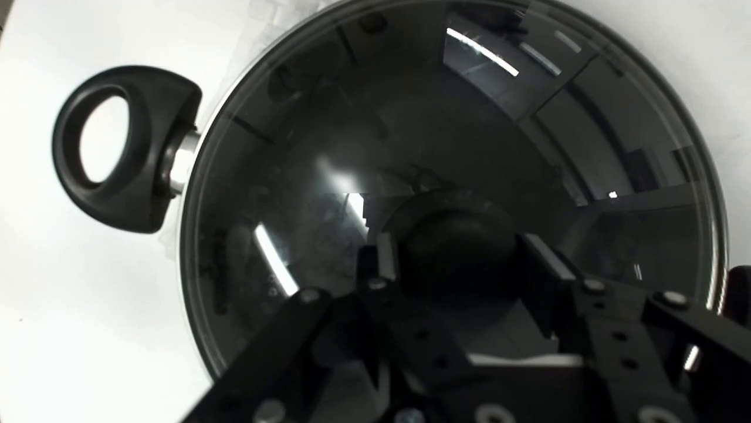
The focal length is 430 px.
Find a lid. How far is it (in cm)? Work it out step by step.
Position in the image: (420, 109)
Endpoints: (186, 195), (709, 162)
Apparent span = √((709 - 186)² + (195 - 162)²) = 524 px
True span ≈ 24.1 cm
Distance = focal length × true span / apparent span = 430 × 24.1 / 524 = 19.8 cm
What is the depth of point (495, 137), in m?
0.207
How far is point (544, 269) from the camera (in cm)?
14.0
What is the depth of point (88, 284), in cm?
32.7
